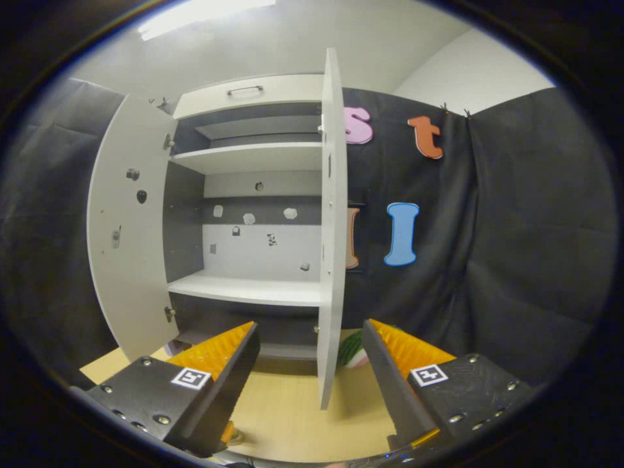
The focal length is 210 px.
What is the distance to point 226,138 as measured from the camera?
748 mm

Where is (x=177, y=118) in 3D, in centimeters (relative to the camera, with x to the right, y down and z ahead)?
(-42.8, -42.6, 46.6)

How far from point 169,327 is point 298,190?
722 mm

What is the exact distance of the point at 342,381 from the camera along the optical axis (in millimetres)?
529

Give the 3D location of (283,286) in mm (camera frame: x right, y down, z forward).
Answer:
(-97, 200, 676)

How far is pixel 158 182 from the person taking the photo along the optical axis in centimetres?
45.8

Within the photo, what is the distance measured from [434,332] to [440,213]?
0.773 m

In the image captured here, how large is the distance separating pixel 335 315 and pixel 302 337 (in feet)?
1.729

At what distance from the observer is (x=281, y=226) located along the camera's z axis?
78.4 cm

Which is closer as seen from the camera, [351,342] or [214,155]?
[214,155]

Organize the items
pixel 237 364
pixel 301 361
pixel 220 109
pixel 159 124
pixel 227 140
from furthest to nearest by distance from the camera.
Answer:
1. pixel 227 140
2. pixel 301 361
3. pixel 220 109
4. pixel 159 124
5. pixel 237 364

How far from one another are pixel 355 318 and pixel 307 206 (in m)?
0.653

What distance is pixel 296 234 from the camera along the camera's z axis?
0.786 meters

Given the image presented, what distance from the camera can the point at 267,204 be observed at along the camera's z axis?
0.777 m

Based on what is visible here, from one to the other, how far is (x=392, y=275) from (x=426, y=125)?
2.848 feet

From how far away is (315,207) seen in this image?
775 millimetres

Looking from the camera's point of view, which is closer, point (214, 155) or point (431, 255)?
point (214, 155)

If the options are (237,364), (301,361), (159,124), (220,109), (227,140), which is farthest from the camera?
(227,140)

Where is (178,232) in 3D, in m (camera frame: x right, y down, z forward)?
(-0.451, -0.009, 0.601)

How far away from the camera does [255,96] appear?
471mm

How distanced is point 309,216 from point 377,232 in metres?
0.315

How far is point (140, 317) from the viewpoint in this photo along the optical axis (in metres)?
0.364

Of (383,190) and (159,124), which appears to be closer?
(159,124)
